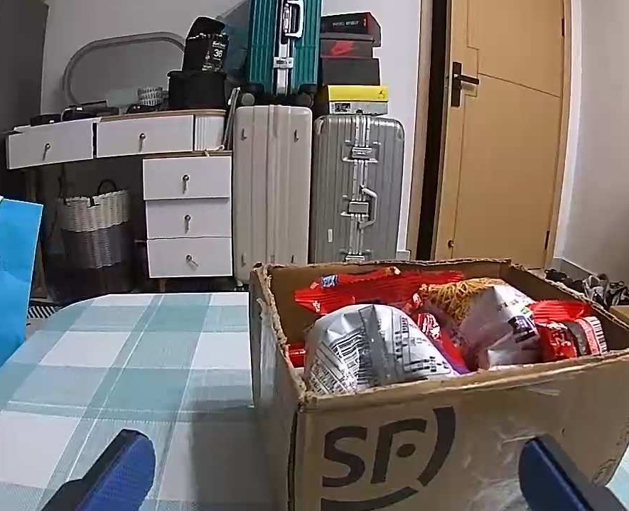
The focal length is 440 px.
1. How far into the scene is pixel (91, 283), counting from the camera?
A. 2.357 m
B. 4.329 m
A
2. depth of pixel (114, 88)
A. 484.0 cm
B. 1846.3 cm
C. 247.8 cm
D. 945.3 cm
C
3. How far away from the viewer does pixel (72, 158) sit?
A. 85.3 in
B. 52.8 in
A
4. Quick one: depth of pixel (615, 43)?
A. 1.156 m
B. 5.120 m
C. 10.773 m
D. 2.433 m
D
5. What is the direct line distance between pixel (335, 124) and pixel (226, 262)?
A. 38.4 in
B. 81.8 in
A
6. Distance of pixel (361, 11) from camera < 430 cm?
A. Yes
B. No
A
